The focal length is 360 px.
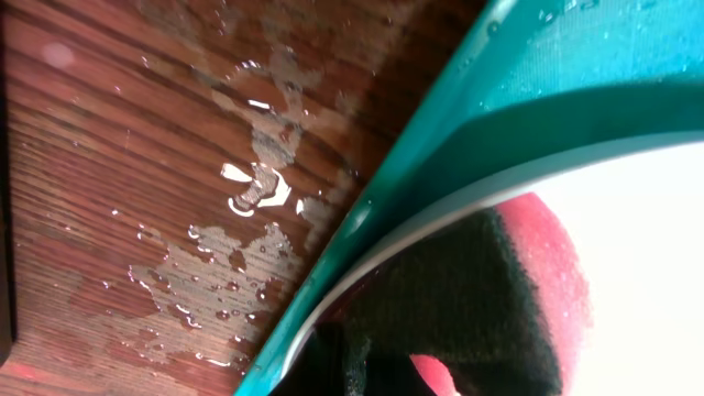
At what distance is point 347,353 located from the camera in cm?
7.3

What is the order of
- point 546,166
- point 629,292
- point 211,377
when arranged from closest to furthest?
point 546,166 < point 629,292 < point 211,377

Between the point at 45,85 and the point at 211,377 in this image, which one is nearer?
the point at 45,85

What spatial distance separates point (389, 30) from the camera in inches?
2.78

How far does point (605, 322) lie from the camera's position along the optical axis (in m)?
0.11

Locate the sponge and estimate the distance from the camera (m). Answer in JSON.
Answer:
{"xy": [462, 297], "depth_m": 0.086}

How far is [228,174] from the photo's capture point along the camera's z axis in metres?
0.09

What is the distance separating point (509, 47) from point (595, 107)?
23 mm

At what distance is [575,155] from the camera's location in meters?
0.08

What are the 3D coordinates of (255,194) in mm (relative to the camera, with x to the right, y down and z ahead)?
(-26, -1, 94)

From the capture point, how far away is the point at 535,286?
0.297 ft

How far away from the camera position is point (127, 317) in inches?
4.99

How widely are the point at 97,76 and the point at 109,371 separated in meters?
0.13

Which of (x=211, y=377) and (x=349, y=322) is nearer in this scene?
(x=349, y=322)

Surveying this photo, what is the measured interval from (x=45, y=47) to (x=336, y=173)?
0.225 ft

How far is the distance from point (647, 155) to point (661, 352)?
80 mm

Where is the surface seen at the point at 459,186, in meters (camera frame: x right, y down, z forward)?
(0.025, -0.003, 0.085)

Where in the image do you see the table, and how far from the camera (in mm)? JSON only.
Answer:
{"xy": [133, 221], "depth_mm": 102}

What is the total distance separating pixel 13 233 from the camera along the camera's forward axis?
10.6 centimetres
